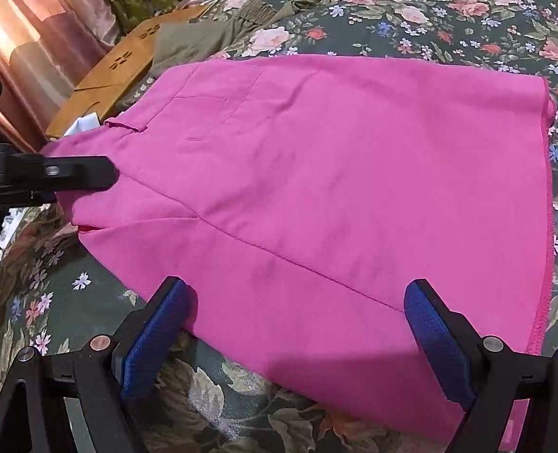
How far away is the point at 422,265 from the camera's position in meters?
0.114

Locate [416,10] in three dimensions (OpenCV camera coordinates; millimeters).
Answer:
(166, -262, 260)

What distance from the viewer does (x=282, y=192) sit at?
0.146m

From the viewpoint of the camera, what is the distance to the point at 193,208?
0.141 metres

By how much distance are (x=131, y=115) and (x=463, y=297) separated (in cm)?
26.2

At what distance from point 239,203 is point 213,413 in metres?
0.095

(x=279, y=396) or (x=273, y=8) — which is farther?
(x=273, y=8)

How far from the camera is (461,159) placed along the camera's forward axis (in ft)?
0.472

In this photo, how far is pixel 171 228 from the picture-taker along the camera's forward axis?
0.132m

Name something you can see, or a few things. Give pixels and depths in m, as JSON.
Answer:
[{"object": "wooden board", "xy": [123, 76], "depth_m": 0.569}, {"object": "bed", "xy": [471, 9], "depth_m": 0.263}, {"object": "pink pants", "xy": [328, 195], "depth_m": 0.142}]

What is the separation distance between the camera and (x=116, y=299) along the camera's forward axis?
114 mm

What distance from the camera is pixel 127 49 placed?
656mm

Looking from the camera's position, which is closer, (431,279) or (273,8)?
(431,279)

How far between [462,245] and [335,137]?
3.72 inches

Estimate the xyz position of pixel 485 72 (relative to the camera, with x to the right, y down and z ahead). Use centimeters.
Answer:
(16.1, -11.9, 16.6)

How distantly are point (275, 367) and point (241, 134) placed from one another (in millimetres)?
137

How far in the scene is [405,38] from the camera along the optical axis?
0.233 metres

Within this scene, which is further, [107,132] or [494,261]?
[107,132]
